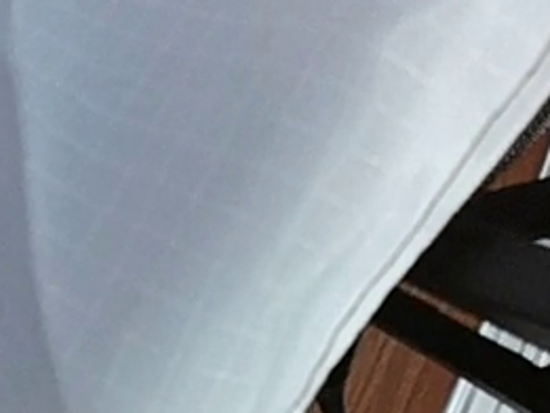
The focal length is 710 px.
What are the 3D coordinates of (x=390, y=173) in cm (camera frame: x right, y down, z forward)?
(1.2, -0.3, 7.0)

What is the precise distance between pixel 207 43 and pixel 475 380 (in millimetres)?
106

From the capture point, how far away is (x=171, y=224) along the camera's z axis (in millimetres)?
73

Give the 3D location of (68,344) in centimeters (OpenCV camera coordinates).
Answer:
(-2.2, 1.5, 7.3)

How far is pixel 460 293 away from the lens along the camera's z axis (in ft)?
0.30

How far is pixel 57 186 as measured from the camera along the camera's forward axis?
3.05 inches

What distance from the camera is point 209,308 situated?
0.231ft

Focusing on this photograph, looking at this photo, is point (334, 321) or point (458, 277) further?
point (458, 277)

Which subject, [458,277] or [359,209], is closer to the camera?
[359,209]

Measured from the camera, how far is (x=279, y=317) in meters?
0.07

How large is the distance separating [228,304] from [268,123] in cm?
1.9

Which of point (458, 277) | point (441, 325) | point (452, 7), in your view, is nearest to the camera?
point (452, 7)

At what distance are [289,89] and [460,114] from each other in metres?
0.02

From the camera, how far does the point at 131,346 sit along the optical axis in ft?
0.23

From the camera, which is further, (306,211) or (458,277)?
(458,277)

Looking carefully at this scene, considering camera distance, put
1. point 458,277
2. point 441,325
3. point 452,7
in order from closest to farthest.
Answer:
point 452,7 < point 458,277 < point 441,325

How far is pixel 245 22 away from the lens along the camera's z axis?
0.08 metres

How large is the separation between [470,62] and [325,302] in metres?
0.03

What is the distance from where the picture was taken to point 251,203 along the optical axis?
71mm

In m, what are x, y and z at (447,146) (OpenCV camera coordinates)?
(0.017, -0.006, 0.070)

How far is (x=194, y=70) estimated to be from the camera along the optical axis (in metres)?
0.08
